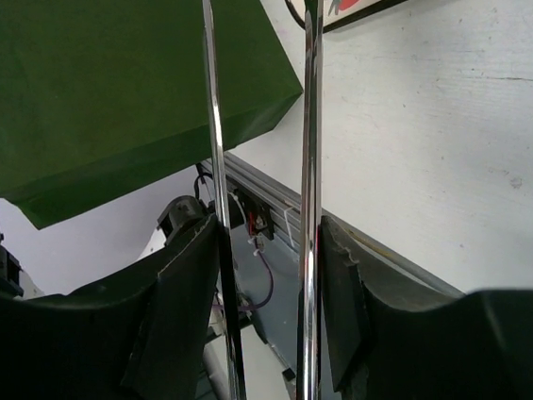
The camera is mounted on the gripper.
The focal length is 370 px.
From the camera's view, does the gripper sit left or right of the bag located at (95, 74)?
Right
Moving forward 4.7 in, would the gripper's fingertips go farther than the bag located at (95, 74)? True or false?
False
